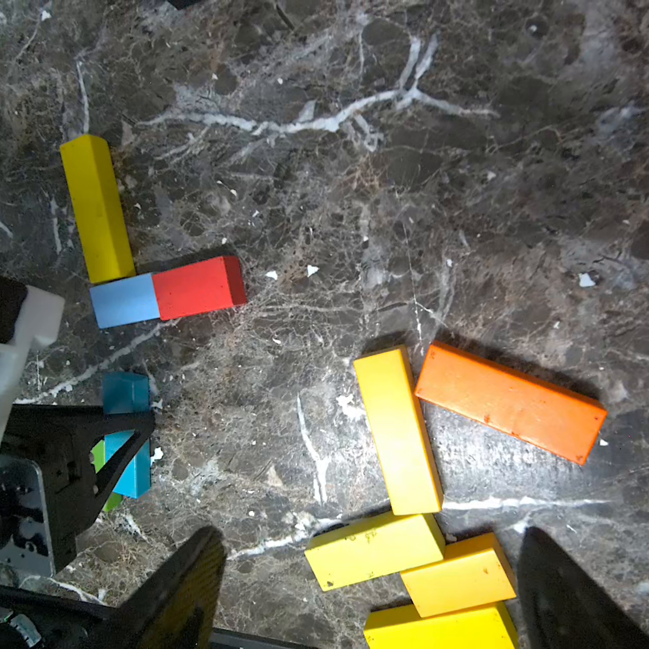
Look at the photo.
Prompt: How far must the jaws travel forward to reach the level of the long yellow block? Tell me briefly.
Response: 0.191 metres or so.

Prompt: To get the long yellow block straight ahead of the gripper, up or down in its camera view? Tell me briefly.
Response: Up, in the image.

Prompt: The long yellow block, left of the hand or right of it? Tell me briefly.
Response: The answer is left.

